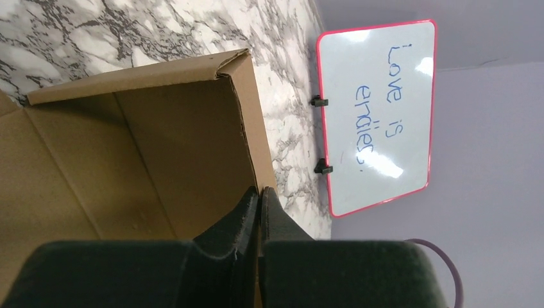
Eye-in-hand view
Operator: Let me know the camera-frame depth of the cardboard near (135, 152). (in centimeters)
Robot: 17.9 centimeters
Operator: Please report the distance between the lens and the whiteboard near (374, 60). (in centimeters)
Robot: 58.7 centimeters
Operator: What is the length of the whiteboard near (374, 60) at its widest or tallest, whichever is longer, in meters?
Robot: 0.411 meters
